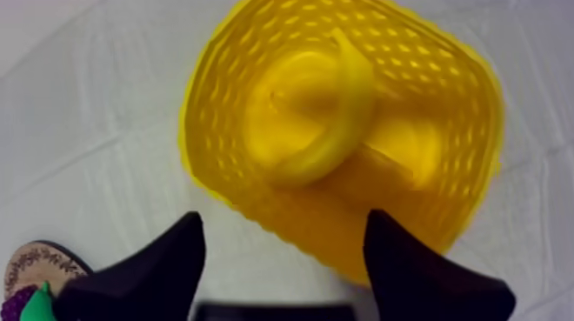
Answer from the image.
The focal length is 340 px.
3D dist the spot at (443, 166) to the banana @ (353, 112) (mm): 98
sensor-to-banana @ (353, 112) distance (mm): 314
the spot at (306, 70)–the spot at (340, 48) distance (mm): 42
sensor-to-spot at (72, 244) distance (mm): 366
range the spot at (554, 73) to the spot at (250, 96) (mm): 336
